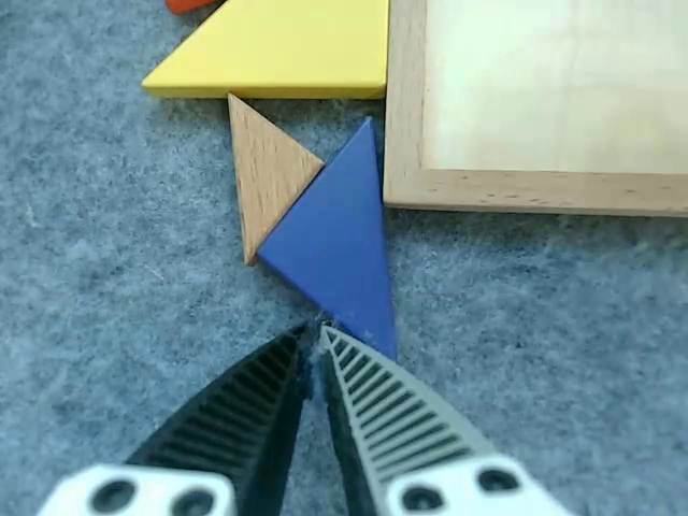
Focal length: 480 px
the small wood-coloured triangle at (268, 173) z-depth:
13cm
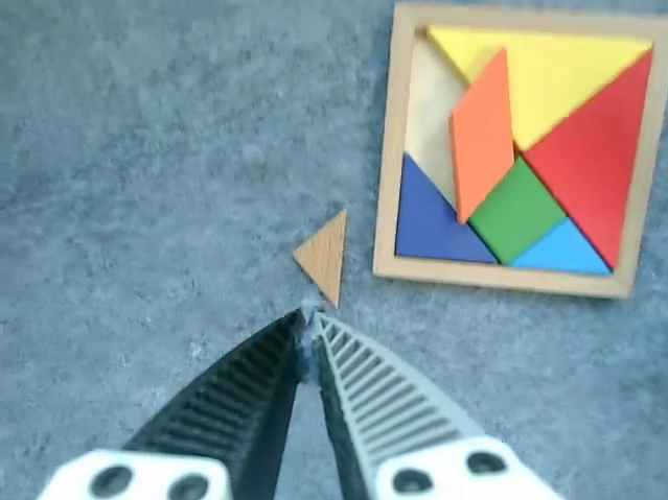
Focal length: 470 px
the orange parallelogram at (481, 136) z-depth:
21cm
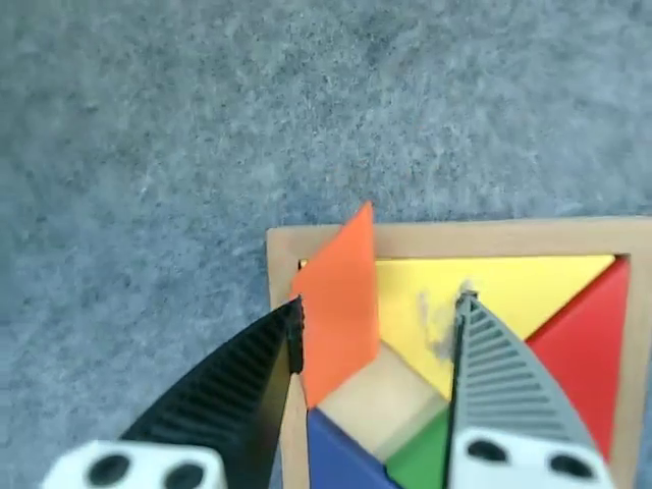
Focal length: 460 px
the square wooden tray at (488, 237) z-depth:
14cm
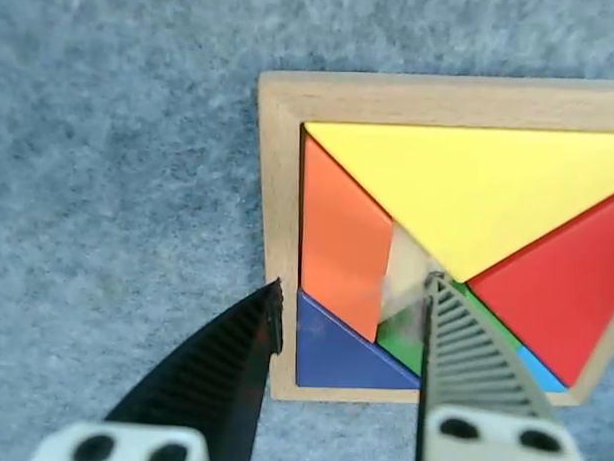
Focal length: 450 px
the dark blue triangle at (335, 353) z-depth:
16cm
